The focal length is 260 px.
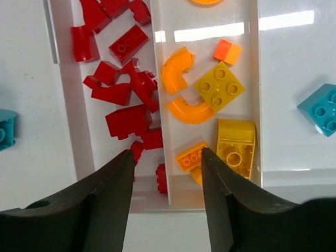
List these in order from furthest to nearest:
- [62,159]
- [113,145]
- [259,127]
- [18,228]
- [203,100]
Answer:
[62,159], [113,145], [203,100], [259,127], [18,228]

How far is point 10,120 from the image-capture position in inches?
10.17

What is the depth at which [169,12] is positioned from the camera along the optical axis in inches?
8.78

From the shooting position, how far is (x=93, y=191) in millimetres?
88

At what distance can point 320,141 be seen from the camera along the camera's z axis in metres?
0.23

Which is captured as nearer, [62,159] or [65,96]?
[65,96]

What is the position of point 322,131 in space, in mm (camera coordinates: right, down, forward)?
(128, 4, 210)

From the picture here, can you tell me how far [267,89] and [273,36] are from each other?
46mm

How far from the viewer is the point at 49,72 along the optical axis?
25.9 cm

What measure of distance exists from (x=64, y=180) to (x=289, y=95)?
24.5cm

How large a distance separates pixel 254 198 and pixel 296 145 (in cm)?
18.6

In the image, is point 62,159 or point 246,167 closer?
point 246,167

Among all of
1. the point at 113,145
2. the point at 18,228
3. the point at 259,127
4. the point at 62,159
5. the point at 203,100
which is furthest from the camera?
the point at 62,159

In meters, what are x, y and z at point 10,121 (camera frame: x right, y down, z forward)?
(-0.155, -0.004, 0.258)

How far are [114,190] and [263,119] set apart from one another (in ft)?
0.57

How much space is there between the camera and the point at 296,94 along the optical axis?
226mm

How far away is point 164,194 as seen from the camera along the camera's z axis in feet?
0.82

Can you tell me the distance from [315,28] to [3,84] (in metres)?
0.30

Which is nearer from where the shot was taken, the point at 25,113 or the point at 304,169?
the point at 304,169

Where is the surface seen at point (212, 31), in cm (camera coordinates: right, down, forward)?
(3.9, -8.2, 22.2)

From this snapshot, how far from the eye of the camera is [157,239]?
29.0 cm

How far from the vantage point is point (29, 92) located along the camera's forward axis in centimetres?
26.7

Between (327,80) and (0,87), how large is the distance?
12.46 inches
